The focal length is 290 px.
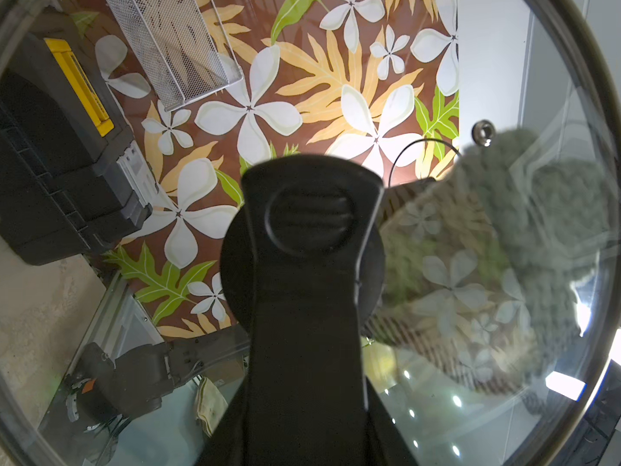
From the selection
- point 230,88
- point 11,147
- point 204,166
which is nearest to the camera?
point 11,147

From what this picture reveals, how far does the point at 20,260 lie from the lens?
43.7 cm

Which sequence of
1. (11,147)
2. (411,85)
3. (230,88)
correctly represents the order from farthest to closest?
(411,85)
(230,88)
(11,147)

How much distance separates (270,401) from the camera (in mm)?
72

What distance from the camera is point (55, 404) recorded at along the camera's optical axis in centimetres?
41.2

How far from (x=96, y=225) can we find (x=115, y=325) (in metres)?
0.266

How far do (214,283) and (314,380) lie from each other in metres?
0.735

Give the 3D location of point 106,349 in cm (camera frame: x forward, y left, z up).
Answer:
(55.2, 38.8, -20.6)

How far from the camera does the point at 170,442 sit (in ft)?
2.152

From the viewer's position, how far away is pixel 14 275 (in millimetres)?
417

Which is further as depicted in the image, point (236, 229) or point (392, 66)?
point (392, 66)

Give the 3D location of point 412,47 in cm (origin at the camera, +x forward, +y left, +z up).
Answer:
(66.3, -23.5, 40.2)

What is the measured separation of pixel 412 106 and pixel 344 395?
0.766m

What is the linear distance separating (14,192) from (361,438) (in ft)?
1.736

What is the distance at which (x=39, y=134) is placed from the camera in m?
0.368

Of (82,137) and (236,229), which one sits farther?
(82,137)

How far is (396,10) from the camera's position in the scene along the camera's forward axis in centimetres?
62.3

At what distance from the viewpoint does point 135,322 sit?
68.2cm

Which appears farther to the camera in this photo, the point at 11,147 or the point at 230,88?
the point at 230,88

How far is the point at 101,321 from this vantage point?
566mm

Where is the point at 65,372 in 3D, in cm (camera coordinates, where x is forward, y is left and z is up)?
(44.9, 37.8, -20.1)

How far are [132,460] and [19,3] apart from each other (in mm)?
655

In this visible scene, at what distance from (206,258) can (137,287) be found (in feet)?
0.584
